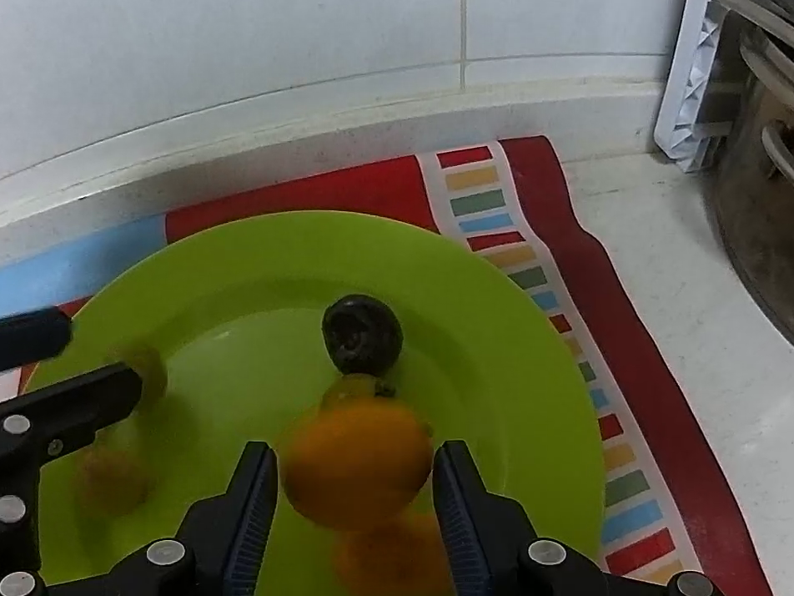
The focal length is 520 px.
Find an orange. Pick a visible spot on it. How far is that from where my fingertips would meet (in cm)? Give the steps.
Where the fingertips would meet: at (358, 458), depth ≈ 12.9 cm
Orange: at (358, 460), depth ≈ 10.8 cm
Forward = object depth - fingertip depth = 10.8 - 12.9 = -2.1 cm
Right of the fingertips ≈ 0.0 cm
Down from the fingertips ≈ -0.5 cm
Straight-line distance = √(forward² + right² + down²) = √((-2.1)² + 0.0² + (-0.5)²) = 2.2 cm
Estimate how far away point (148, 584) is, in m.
0.07
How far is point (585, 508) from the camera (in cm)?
14.0
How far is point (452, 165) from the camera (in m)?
0.24
